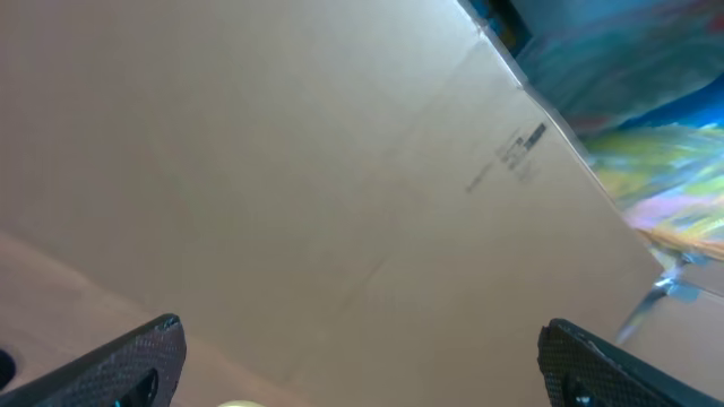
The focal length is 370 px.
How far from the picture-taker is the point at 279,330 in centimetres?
66.5

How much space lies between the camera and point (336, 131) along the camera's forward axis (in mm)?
626

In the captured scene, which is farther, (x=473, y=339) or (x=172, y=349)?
(x=473, y=339)

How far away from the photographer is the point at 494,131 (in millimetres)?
722

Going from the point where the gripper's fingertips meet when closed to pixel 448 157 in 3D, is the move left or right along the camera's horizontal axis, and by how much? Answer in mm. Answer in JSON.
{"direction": "right", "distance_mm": 163}

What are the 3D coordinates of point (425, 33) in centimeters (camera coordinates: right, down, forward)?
(10.9, -30.0, 64.1)

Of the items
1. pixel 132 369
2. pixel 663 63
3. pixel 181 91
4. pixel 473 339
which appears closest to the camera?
pixel 132 369

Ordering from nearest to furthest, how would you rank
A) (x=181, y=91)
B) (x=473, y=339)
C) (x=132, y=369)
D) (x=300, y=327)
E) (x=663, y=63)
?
(x=132, y=369), (x=181, y=91), (x=300, y=327), (x=473, y=339), (x=663, y=63)

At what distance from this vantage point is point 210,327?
625 mm

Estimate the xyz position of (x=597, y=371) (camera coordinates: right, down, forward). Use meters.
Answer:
(0.047, 0.034, 0.073)

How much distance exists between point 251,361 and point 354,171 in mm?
380

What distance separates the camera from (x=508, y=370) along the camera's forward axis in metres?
0.85

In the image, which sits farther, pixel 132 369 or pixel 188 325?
pixel 188 325

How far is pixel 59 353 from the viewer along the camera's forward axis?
38.2 centimetres

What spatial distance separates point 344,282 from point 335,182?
0.19 m

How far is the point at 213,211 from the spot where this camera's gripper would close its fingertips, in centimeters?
55.2

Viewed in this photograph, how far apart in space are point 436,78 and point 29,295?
0.66 m

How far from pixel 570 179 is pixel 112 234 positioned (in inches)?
34.52

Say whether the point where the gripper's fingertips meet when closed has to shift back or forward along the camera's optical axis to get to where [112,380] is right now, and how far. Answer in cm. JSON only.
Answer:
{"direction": "back", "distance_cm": 2.7}

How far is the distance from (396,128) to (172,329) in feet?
1.97

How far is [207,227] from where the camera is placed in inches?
23.33

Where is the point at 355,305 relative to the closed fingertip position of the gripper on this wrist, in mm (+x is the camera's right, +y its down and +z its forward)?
(-14, 160, 607)

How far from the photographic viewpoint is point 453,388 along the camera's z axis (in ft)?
2.67

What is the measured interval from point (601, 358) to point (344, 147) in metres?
0.58

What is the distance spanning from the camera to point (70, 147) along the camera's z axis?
51.6 centimetres

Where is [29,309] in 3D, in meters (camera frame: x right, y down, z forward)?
(-0.368, 0.116, 0.401)

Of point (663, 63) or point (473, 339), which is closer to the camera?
point (473, 339)
